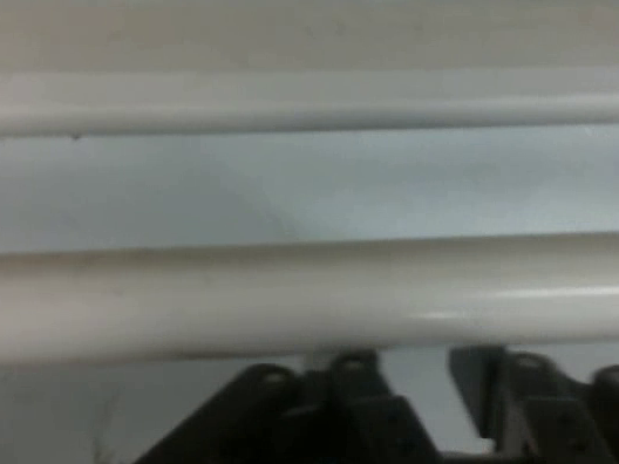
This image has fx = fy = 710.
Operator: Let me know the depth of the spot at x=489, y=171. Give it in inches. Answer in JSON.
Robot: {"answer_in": 10.8}
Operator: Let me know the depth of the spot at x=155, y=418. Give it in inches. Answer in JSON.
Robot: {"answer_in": 10.3}
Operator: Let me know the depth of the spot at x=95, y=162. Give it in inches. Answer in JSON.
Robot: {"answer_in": 10.1}
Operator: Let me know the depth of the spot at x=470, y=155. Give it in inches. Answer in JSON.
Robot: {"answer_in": 10.8}
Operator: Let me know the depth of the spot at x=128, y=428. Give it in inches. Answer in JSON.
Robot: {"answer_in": 10.2}
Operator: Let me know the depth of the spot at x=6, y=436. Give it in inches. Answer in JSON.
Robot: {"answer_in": 10.1}
